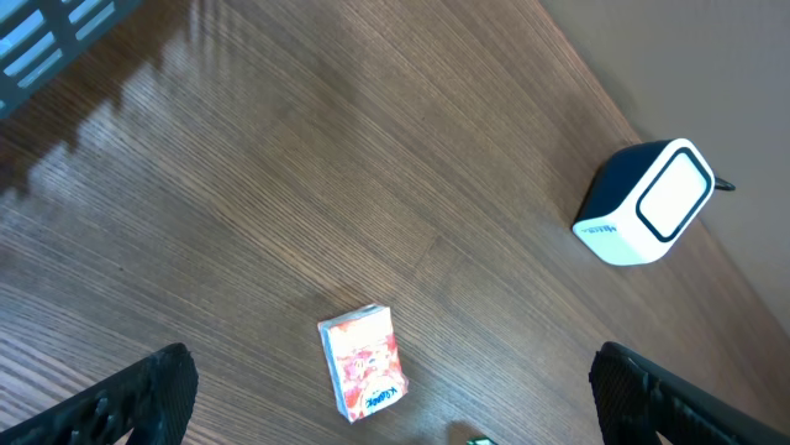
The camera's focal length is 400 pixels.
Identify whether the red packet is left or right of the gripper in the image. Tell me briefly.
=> Left for the red packet.
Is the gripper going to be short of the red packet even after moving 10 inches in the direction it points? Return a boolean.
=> false
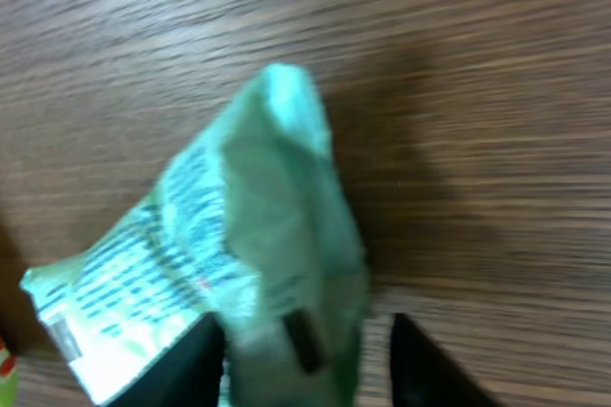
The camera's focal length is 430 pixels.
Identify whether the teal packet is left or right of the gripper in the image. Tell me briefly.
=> Left for the teal packet.
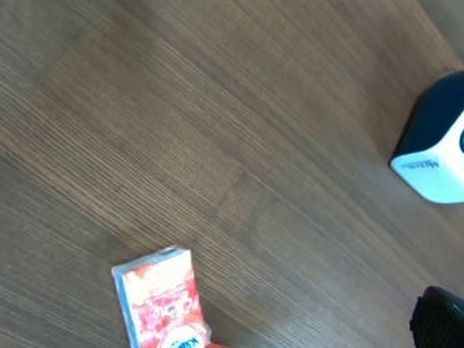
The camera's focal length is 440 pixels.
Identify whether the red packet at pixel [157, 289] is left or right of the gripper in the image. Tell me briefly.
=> Left for the red packet at pixel [157, 289].
